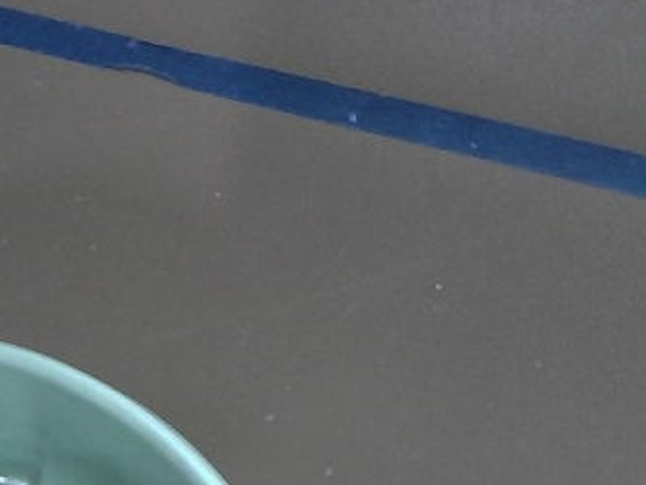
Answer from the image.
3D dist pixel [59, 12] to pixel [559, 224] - 0.138 metres
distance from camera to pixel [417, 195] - 0.224 metres
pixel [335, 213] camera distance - 0.225 metres
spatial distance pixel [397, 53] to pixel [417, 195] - 0.036 metres
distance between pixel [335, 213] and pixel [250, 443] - 0.060 metres
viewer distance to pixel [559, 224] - 0.222 metres
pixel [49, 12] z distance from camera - 0.233 metres
